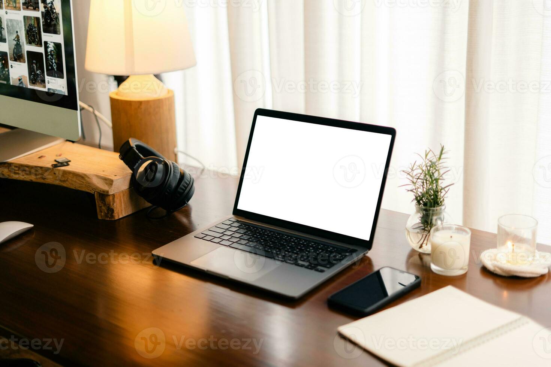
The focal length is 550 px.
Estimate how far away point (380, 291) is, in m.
0.846
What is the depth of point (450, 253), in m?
0.897
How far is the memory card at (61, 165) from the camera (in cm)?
128.0
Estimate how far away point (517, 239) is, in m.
0.905
